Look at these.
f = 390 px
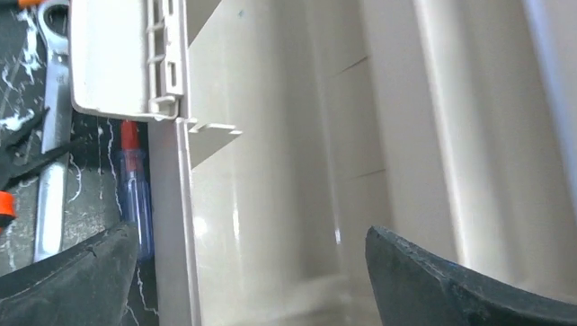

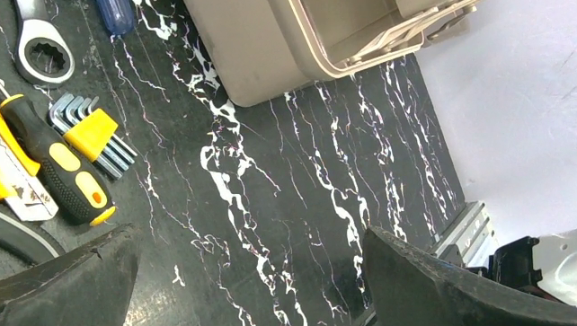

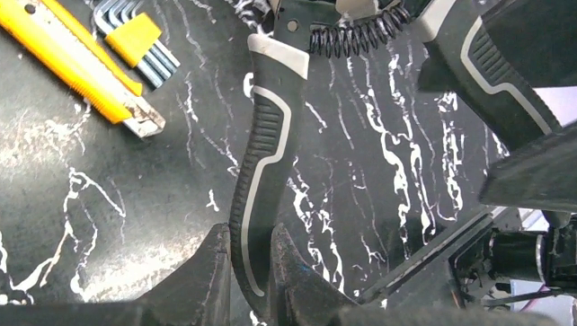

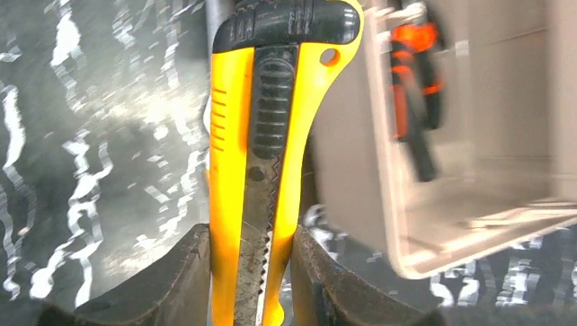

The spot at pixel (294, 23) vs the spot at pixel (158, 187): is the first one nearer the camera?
yep
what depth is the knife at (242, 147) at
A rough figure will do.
11 cm
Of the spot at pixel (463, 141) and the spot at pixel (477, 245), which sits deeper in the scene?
the spot at pixel (463, 141)
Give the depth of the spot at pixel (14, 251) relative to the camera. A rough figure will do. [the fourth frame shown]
24 cm
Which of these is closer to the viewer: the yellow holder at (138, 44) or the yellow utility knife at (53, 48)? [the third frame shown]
the yellow utility knife
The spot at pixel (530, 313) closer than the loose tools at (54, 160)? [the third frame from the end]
yep
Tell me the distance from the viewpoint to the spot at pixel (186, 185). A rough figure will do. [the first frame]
20 cm
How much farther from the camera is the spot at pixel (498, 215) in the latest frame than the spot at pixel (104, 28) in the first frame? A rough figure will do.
10 cm
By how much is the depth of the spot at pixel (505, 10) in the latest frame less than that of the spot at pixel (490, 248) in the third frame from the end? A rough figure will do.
42 cm
